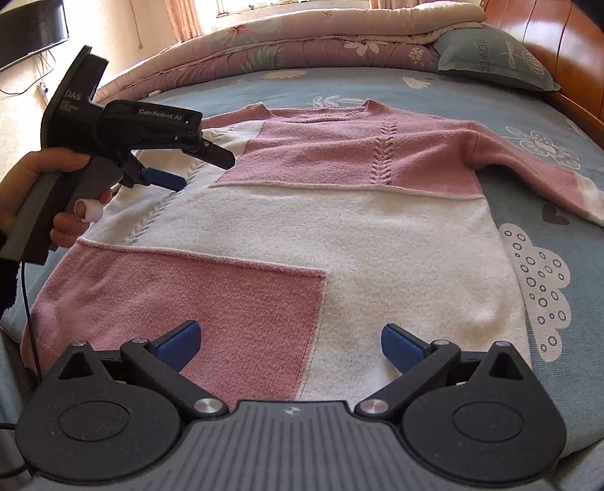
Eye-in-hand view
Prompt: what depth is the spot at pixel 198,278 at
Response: 8.1in

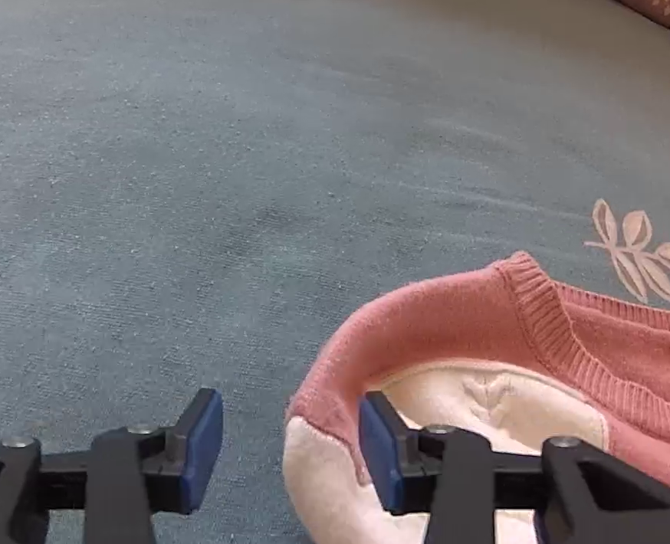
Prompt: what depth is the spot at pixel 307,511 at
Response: 6.7in

